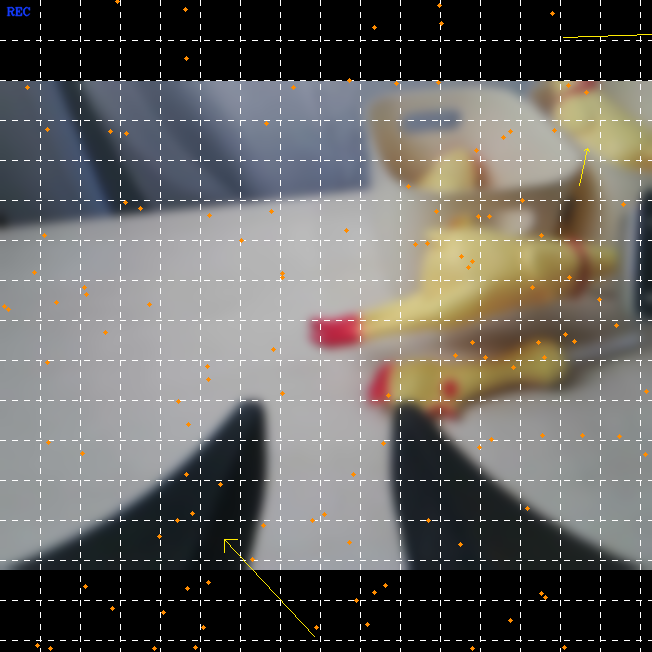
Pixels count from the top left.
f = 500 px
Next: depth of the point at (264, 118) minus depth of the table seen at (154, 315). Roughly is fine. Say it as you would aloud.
eleven inches

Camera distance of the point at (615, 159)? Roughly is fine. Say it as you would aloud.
twenty-one inches

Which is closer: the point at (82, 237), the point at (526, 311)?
the point at (526, 311)

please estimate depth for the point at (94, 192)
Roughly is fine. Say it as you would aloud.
forty-two inches

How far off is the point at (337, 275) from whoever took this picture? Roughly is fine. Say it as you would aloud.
twenty-three inches

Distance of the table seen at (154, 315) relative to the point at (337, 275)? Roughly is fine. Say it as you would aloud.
eight inches

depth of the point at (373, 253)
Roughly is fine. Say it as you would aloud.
twenty-four inches

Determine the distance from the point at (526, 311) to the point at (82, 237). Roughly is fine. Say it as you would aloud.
twenty-two inches

